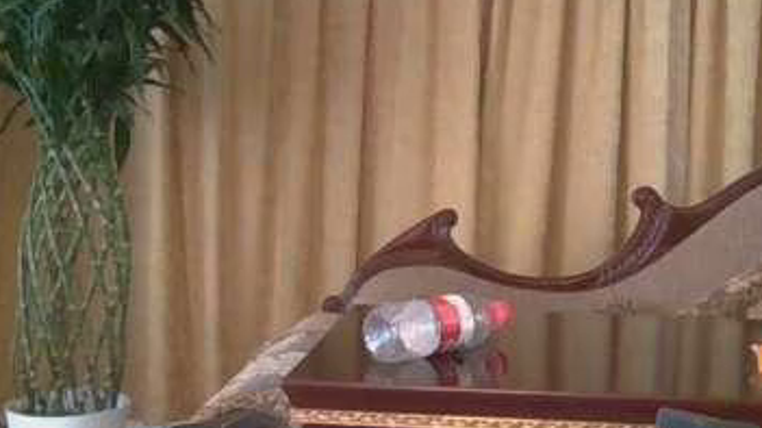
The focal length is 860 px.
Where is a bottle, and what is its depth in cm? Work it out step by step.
Pixel: (420, 326)
Edges: (433, 297), (442, 351)
Span in the image = sqrt((442 - 433)**2 + (351 - 297)**2) = 55 px
Physical span ~ 5.8 cm
Depth = focal length * physical span / span in the image = 860 * 5.8 / 55 = 90.7 cm
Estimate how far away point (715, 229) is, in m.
2.361
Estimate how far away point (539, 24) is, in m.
2.890
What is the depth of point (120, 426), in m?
2.381
